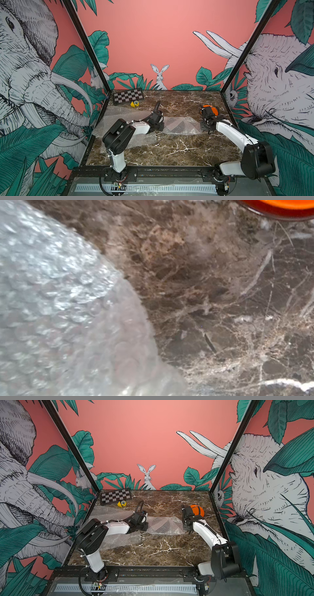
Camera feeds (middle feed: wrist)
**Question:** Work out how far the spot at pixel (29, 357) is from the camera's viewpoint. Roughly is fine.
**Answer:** 18 cm.

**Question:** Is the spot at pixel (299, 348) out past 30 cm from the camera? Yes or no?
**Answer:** No.

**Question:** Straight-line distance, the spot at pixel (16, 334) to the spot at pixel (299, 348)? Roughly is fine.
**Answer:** 21 cm.

